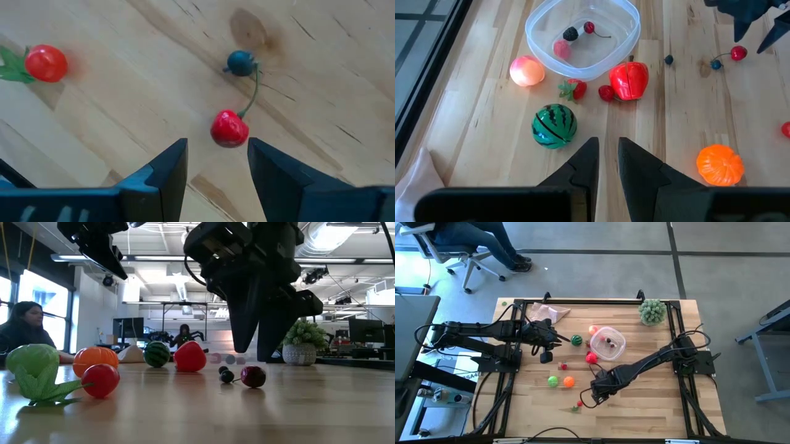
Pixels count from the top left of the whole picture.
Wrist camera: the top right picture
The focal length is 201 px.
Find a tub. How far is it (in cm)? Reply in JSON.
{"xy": [532, 43], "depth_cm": 36.8}
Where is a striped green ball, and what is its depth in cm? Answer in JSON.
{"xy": [553, 126], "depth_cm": 25.0}
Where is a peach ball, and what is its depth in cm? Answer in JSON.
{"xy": [527, 71], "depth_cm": 31.0}
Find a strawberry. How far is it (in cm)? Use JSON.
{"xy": [574, 90], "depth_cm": 30.5}
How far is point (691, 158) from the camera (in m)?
0.28
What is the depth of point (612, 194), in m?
0.27
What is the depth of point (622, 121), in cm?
30.4
